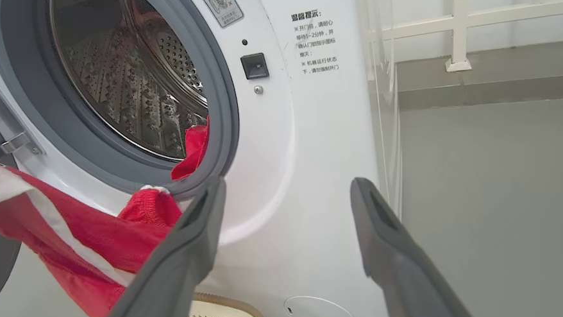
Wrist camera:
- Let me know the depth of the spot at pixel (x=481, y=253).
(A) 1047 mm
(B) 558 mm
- (B) 558 mm
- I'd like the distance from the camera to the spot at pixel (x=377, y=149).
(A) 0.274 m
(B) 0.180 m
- (A) 0.274 m
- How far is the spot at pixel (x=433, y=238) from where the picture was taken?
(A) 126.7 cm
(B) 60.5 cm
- (B) 60.5 cm
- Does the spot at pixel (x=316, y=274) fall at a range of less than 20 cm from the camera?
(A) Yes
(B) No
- (B) No
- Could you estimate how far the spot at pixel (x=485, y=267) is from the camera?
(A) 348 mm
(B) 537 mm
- (B) 537 mm
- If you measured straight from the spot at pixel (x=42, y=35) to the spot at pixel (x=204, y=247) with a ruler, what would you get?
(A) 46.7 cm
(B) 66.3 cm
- (A) 46.7 cm
